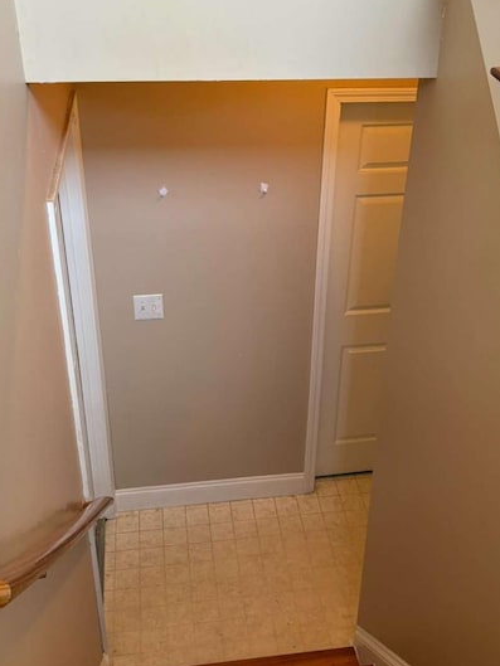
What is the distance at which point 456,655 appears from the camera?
2091mm

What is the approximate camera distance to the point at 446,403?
197 cm

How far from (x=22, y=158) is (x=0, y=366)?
1.58ft

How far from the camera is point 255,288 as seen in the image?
3303 millimetres

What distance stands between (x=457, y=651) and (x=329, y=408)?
1773 millimetres

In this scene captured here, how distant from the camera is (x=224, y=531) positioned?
12.2ft

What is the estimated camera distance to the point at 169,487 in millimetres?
3779

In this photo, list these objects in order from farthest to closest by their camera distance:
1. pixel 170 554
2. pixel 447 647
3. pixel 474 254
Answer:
pixel 170 554, pixel 447 647, pixel 474 254

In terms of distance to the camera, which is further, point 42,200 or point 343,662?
point 343,662

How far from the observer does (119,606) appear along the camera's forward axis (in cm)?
342

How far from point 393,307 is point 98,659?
163 cm

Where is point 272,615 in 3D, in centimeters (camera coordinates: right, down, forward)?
(10, 117, 336)

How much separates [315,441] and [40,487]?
203 cm

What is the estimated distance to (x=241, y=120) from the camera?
115 inches

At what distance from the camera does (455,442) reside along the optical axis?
6.34ft

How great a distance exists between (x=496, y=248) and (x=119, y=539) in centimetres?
259

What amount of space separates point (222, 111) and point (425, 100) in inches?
42.5

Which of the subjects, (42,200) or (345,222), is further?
(345,222)

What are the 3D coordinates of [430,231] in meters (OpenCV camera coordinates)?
(0.47, -0.26, 2.03)

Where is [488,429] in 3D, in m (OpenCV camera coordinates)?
(0.52, 0.21, 1.73)

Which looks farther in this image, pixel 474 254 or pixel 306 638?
pixel 306 638

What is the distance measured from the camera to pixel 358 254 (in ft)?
11.1

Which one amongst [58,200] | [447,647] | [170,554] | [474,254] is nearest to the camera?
[474,254]
